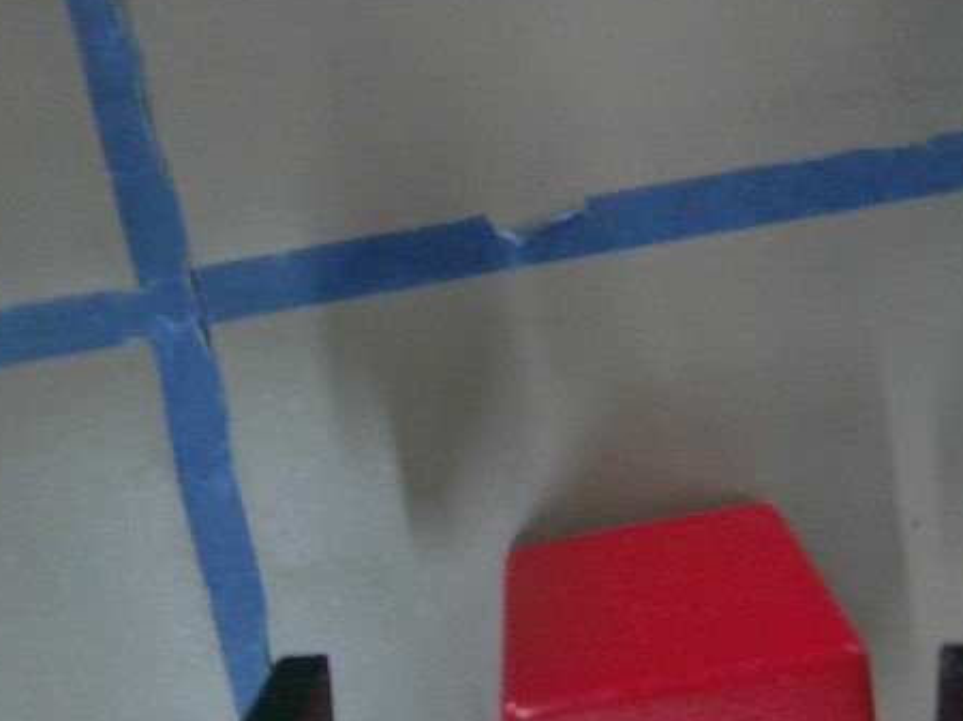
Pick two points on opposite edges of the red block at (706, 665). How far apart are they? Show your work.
True size ~ 4.9 cm
Endpoints: (506, 665), (865, 665)
Apparent size = 865 - 506 = 359 px
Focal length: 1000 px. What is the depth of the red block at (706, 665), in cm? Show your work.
Distance = focal length * true size / apparent size = 1000 * 4.9 / 359 = 13.6 cm
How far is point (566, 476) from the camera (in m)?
0.174
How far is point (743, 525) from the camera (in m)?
0.168
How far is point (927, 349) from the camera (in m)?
0.171
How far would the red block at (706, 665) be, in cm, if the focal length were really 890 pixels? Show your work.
Distance = focal length * true size / apparent size = 890 * 4.9 / 359 = 12.1 cm
